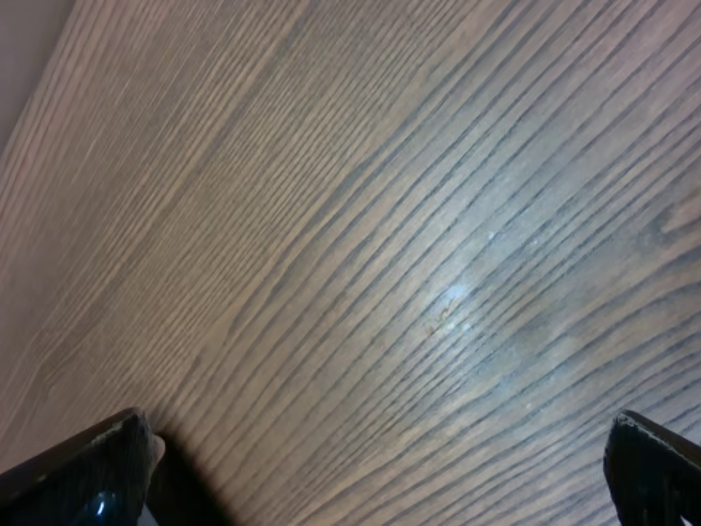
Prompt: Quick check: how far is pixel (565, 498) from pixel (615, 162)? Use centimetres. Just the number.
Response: 15.2

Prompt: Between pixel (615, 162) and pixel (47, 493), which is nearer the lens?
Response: pixel (47, 493)

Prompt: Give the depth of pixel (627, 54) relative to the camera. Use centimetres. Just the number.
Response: 18.6

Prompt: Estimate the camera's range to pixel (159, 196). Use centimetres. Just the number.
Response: 31.7

